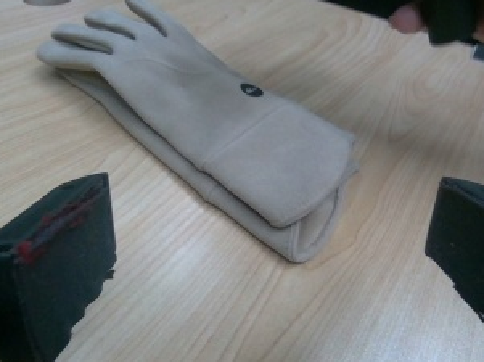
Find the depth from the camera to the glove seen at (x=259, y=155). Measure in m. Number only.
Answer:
0.186
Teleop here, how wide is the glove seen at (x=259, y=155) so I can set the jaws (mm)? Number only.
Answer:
74
